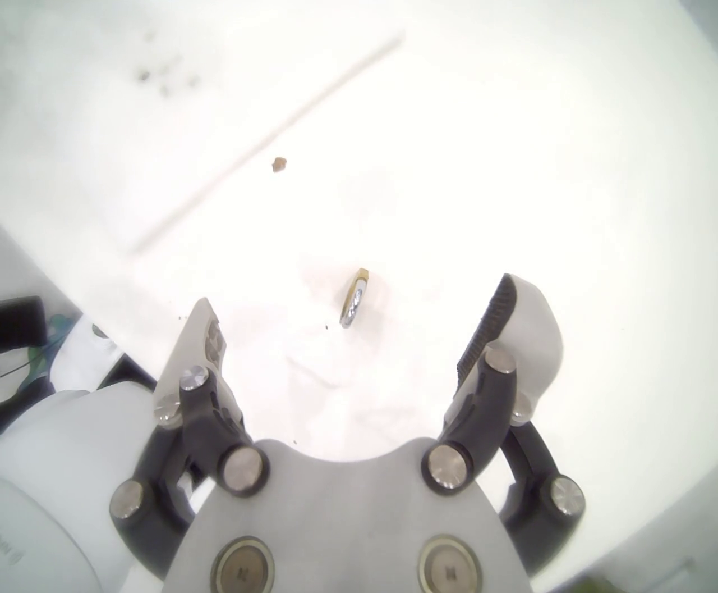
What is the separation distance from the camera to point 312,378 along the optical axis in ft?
0.869

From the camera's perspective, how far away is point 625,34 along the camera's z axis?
19.4cm

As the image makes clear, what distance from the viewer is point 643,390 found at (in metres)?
0.248

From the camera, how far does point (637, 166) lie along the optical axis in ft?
0.701

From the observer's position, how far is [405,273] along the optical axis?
0.792 feet

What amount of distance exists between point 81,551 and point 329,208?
1.303 feet

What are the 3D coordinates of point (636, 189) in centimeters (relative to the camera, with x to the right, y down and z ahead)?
(24.7, -8.5, 21.7)

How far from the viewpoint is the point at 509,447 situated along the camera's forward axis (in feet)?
0.261

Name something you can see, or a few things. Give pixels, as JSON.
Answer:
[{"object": "steel shackle", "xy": [353, 298]}]

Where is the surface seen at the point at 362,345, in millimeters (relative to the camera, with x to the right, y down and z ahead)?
(8, 55, 256)

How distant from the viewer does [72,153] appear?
0.229m

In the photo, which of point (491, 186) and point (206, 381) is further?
point (491, 186)

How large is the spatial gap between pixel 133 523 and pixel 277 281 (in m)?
0.201

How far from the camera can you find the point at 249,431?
0.280m

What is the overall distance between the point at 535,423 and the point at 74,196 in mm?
498

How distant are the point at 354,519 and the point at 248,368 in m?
0.241

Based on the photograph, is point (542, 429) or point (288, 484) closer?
point (288, 484)
